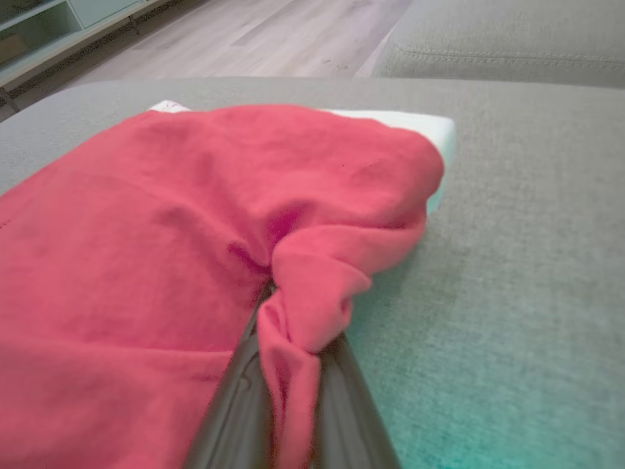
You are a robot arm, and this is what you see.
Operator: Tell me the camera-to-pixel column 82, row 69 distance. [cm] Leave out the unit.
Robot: 175.4
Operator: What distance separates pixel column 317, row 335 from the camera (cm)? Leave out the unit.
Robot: 7.1
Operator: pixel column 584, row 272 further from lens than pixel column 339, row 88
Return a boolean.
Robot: false
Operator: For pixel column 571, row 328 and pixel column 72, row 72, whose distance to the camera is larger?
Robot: pixel column 72, row 72
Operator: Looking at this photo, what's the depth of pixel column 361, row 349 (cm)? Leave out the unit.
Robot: 10.3
